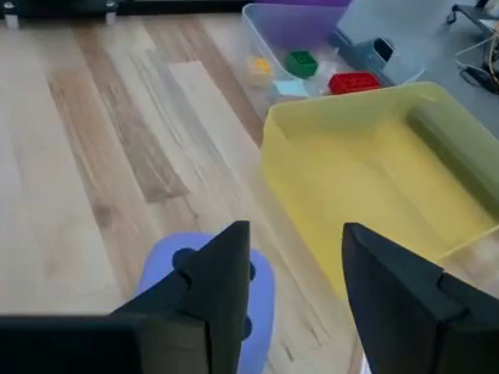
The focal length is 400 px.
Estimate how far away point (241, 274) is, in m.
0.086
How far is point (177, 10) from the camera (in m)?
0.545
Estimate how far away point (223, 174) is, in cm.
38.4
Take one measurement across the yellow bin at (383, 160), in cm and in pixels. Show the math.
Real size ≈ 18.7 cm
Opposite edges: (359, 93), (445, 255)
Size in the image = √((445 - 359)² + (255 - 93)²) = 183 px
